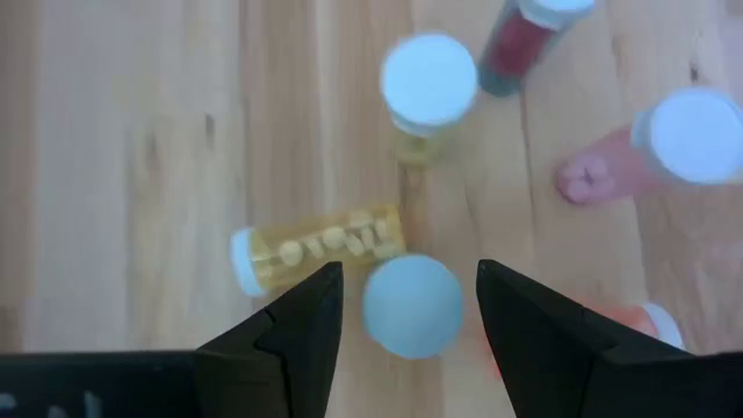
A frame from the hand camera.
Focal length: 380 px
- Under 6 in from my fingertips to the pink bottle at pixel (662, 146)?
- yes
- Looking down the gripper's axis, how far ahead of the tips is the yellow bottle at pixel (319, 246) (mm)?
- 48 mm along the approach axis.
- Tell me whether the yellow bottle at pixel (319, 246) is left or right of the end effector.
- For the yellow bottle at pixel (319, 246), it's left.
